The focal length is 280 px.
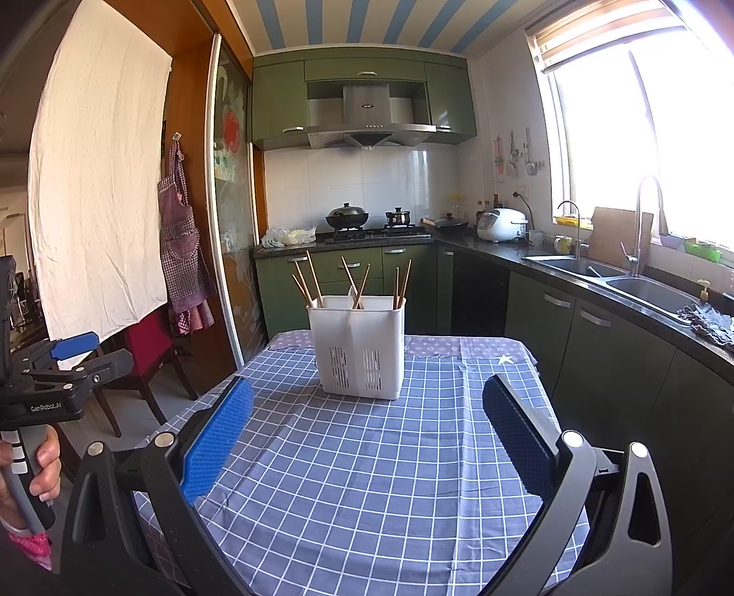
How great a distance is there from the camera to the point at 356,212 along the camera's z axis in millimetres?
1992

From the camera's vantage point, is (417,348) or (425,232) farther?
(425,232)

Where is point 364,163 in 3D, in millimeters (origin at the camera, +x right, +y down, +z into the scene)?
(3, -1196, 2226)

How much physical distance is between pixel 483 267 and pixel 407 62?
1770 mm

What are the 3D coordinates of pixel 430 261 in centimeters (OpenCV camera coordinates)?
(47.3, -29.8, 198.0)

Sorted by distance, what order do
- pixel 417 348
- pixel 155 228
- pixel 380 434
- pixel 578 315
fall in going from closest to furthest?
1. pixel 380 434
2. pixel 417 348
3. pixel 578 315
4. pixel 155 228

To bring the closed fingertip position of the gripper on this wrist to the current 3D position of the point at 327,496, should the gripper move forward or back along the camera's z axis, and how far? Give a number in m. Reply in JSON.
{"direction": "forward", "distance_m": 0.138}

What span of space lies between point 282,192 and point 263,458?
89.59 inches

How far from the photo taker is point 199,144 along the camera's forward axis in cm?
107.5

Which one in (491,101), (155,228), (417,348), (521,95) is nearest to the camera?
(417,348)

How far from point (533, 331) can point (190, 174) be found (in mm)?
1736

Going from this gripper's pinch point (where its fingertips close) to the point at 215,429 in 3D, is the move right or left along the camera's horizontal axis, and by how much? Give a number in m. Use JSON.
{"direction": "left", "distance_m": 0.051}

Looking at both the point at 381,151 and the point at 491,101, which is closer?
the point at 491,101

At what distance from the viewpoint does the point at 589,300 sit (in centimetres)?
65.5

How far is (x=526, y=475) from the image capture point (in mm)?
64

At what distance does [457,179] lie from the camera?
235.2 centimetres

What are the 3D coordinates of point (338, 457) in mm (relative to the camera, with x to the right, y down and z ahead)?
(-34, 203, 330)

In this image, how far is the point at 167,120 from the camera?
1018 mm

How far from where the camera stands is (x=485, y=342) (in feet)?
1.975

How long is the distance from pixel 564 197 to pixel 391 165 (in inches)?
57.75

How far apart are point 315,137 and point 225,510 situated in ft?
7.095

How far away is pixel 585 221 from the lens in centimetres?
111.8

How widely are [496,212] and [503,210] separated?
0.050 m

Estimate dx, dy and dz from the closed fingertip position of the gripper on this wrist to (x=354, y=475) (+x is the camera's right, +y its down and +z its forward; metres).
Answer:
(-0.013, 0.175, 0.171)

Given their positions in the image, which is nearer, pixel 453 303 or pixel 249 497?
pixel 249 497

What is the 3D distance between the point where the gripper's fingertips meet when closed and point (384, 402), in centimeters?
33.4

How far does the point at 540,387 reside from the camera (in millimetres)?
414
